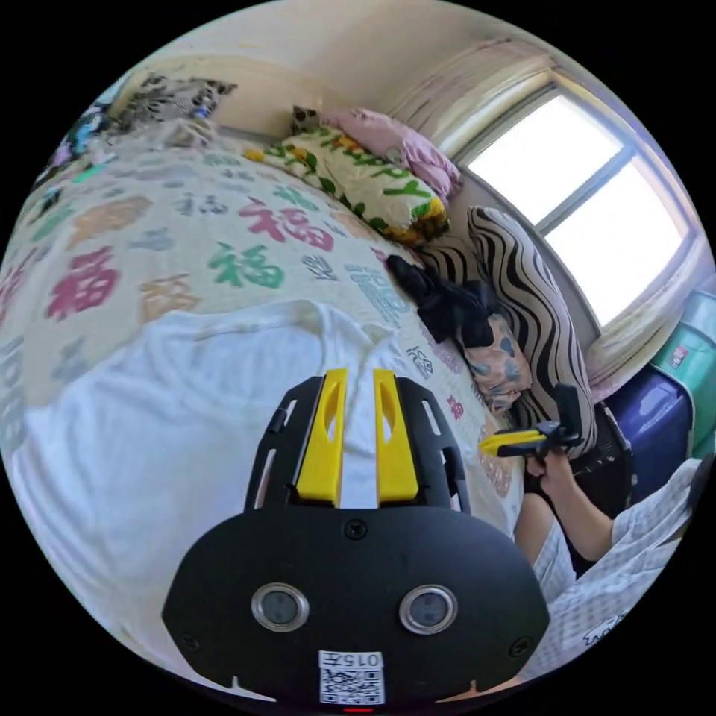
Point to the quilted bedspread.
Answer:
(149, 231)

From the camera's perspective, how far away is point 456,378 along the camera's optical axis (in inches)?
20.01

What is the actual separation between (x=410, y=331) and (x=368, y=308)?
0.394 ft

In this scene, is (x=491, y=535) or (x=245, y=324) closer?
(x=491, y=535)

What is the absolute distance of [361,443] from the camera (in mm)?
245

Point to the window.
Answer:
(597,201)

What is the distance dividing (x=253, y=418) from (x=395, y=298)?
0.444 m

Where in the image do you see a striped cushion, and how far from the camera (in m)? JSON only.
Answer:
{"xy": [522, 283], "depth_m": 0.621}

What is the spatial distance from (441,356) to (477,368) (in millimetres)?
170

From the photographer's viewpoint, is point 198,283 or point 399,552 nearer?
point 399,552

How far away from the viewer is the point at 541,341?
0.567 metres

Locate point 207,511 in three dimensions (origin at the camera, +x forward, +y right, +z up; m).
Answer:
(0.122, -0.133, -0.124)

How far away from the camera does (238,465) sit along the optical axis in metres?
0.159

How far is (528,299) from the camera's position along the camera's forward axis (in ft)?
1.981

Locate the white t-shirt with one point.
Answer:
(171, 418)

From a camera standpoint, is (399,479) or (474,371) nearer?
(399,479)

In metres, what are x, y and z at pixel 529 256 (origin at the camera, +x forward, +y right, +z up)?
(0.638, 0.702, 0.460)

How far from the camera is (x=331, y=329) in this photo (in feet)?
0.965

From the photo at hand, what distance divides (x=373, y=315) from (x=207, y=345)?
0.301 meters

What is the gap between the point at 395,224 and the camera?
76.2 cm

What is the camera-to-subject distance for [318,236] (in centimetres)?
46.2
